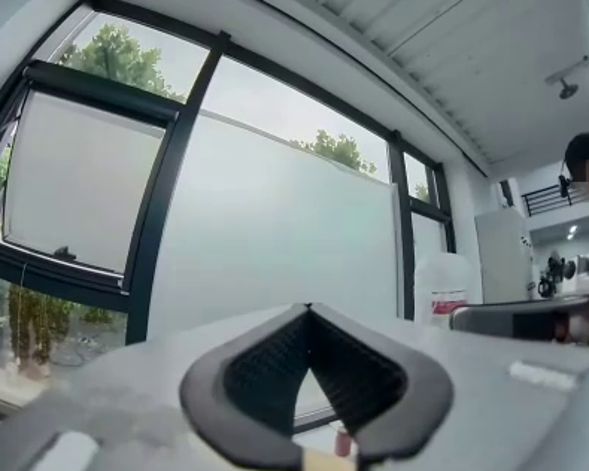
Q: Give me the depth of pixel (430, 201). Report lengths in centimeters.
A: 209.0cm
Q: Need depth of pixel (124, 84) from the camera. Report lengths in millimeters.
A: 720mm
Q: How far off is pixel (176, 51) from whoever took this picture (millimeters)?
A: 923mm
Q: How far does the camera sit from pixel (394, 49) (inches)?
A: 47.4in
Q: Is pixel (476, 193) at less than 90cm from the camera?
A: no
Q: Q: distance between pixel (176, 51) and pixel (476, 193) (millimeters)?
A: 2958mm
